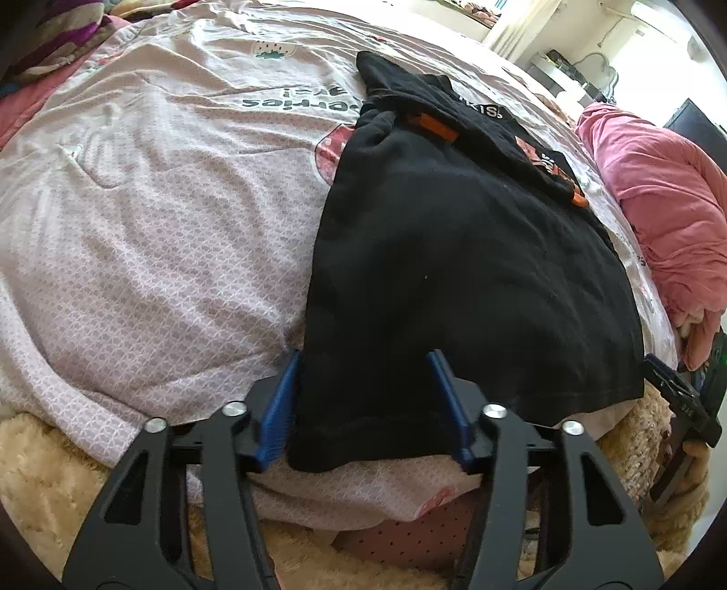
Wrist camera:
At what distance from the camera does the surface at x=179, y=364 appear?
The depth is 9.0 cm.
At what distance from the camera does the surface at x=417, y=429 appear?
The depth is 11.2 cm.
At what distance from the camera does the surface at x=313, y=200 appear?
The depth is 15.0 cm.
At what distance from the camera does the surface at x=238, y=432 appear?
The depth is 6.7 cm.
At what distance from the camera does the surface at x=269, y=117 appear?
The depth is 17.4 cm.
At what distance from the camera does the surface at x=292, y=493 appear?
The depth is 9.5 cm.
